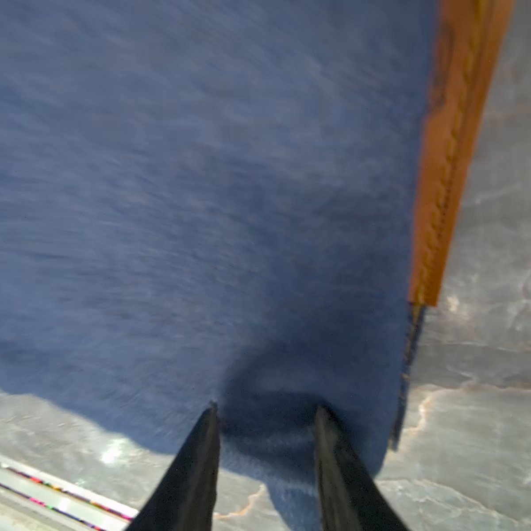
On which side, left or right, of the fingers is the denim?
Answer:
left
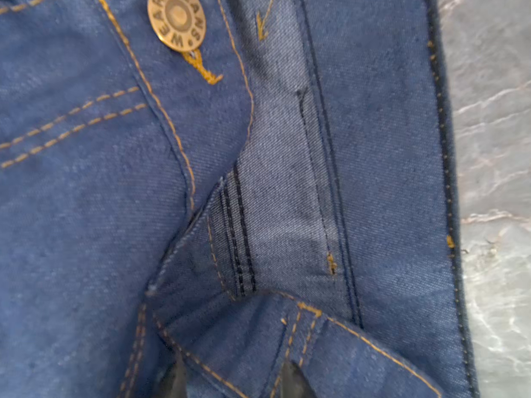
On which side, left or right, of the fingers is the brass button?
Answer:
left
